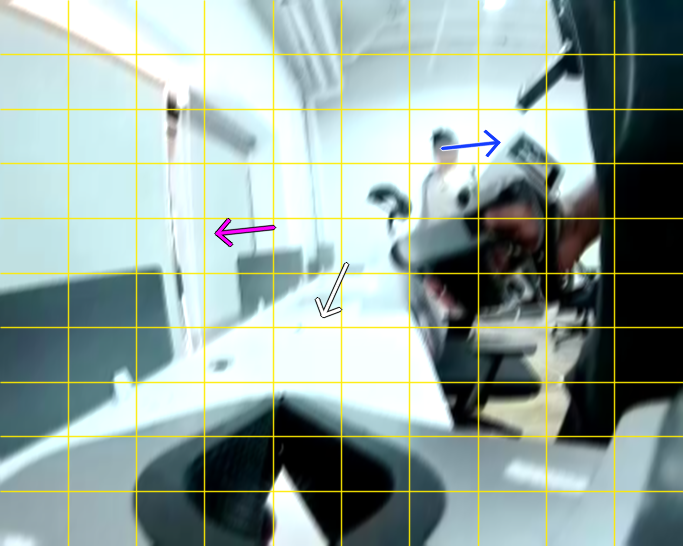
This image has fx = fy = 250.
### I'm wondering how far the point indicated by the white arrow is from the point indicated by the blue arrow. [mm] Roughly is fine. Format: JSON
{"estimate_mm": 3086}

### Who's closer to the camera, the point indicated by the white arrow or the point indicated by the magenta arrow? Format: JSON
{"estimate": "point indicated by the white arrow"}

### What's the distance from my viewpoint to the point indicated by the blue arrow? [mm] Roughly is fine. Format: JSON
{"estimate_mm": 2718}

